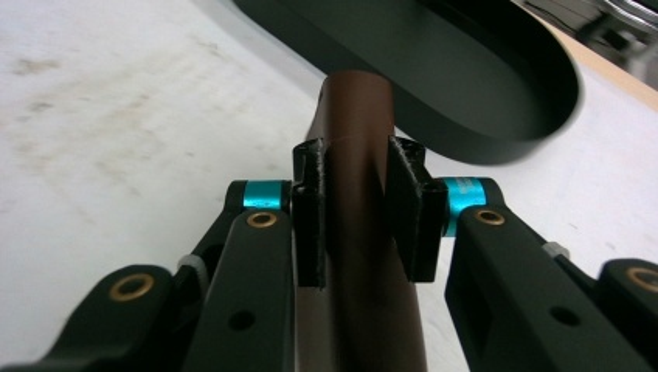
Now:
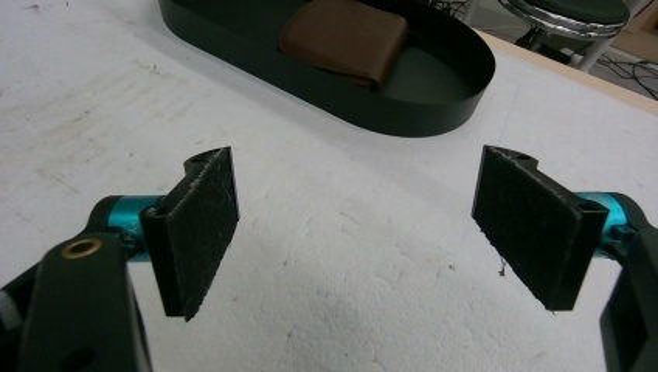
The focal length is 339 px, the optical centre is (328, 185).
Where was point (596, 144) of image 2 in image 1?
out of view
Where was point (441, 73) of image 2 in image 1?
[515, 88]
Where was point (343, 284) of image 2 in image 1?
hidden
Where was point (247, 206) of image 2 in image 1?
hidden
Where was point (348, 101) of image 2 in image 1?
[419, 120]
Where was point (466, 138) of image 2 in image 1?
[533, 173]
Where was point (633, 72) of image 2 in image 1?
out of view
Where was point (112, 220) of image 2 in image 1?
on the gripper
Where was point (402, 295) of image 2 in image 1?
[454, 348]
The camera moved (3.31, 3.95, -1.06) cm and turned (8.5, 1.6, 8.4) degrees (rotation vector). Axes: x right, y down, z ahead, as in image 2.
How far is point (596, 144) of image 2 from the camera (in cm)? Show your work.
Same point in image 1: out of view, so can't triangulate
Depth by eye ≈ 26.1 cm
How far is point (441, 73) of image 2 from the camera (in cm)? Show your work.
Same point in image 1: (515, 88)
Lens distortion: small
Corrected for the turn = (515, 88) rotated by (-8.5, -1.6, -8.4) degrees = (485, 117)
Disparity in x = 485 − 441 = 44 px
Pixels from centre = 485 − 328 = 157 px
Depth = (focal length × move right − pixels from centre × move ahead) ÷ disparity = (339 × 3.31 − 157 × (-1.06)) ÷ 44 = (1122.09 − (-166.42)) ÷ 44 = 1288.51 ÷ 44 = 29.3 cm
